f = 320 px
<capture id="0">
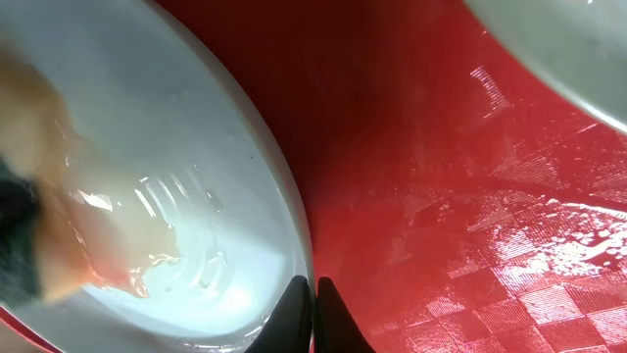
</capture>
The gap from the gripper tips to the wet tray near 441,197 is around 0.05 meters.
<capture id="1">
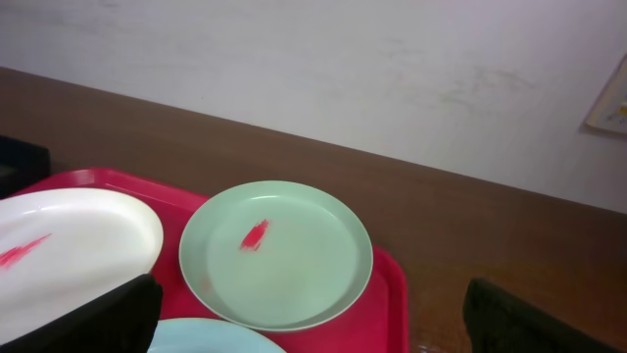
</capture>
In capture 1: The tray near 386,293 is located 0.25 meters from the end effector's fingertips.
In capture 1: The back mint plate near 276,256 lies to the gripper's left.
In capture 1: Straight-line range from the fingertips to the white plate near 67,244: 0.31 meters.
